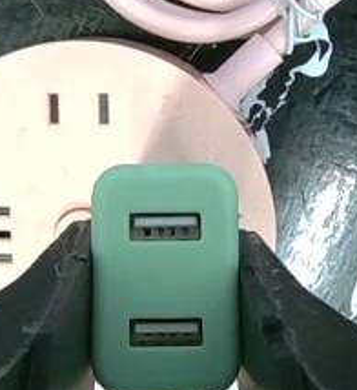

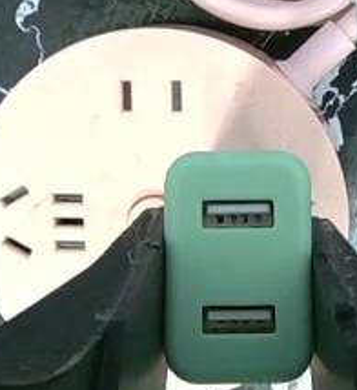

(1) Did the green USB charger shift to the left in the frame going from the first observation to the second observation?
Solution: No
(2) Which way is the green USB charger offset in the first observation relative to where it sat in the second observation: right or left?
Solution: Left
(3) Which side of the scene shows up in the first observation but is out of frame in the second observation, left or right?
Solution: Right
